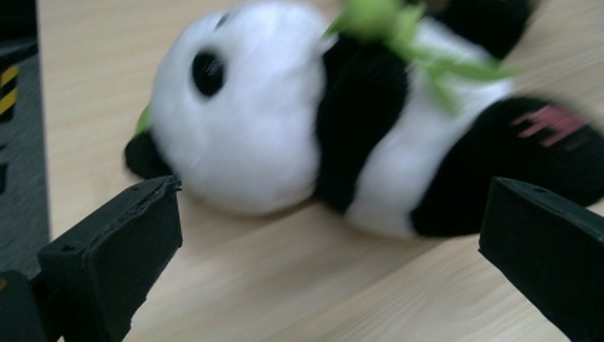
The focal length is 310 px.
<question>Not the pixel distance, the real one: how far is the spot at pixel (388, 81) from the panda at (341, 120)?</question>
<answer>Approximately 26 mm</answer>
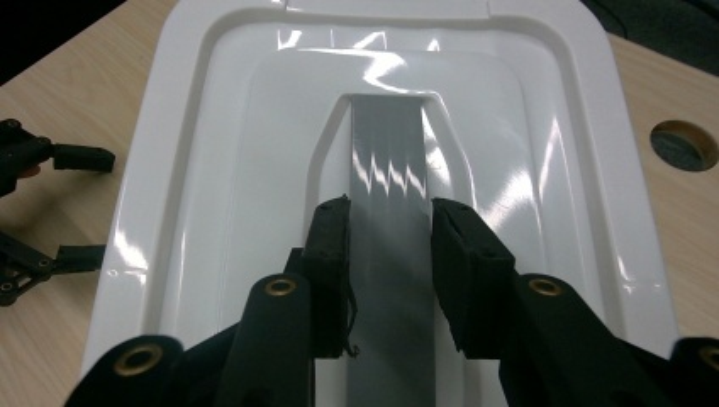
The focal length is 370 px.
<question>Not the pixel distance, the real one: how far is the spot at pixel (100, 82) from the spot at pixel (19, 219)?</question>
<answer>Approximately 151 mm</answer>
